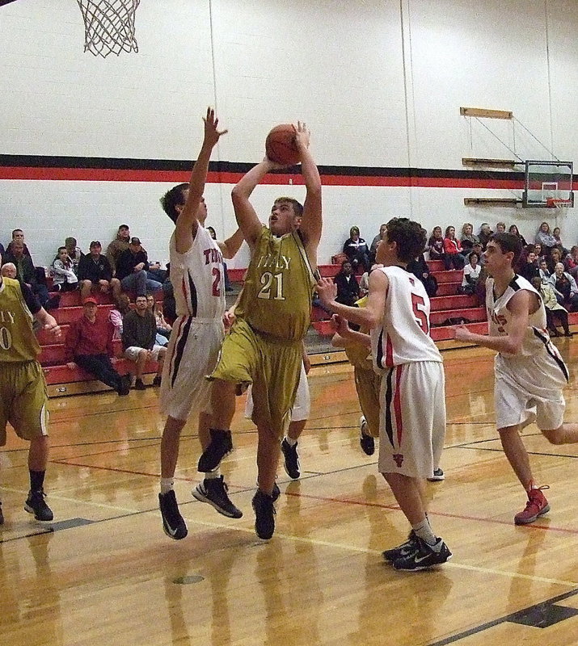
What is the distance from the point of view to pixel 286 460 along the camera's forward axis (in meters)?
6.61

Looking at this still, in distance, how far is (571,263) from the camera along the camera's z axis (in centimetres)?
2070

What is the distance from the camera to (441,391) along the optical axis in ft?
14.6

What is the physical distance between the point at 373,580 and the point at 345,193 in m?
15.1

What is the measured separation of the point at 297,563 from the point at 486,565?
2.92ft

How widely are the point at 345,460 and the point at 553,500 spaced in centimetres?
204

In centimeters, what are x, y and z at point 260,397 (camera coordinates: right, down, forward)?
(-14, 38, 477)

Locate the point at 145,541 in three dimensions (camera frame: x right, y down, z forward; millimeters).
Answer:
(-779, 1191, 5133)

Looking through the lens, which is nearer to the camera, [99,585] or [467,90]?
[99,585]

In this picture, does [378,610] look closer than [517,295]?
Yes

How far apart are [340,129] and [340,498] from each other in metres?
13.7

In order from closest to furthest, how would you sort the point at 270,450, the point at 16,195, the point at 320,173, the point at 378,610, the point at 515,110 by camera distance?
the point at 378,610 < the point at 270,450 < the point at 16,195 < the point at 320,173 < the point at 515,110

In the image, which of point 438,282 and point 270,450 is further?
point 438,282

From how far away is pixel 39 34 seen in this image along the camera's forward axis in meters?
14.9

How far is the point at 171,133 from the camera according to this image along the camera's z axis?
16469 millimetres

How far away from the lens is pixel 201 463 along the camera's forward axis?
4719 millimetres

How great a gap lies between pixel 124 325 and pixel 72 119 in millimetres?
4061

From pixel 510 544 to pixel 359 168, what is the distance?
1490 cm

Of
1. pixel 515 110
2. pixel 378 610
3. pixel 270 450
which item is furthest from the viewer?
pixel 515 110

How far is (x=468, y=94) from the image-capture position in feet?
68.6

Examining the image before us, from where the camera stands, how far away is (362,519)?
5.37m

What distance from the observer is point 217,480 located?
505cm

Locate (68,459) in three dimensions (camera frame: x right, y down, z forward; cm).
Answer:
(-186, 116, 796)
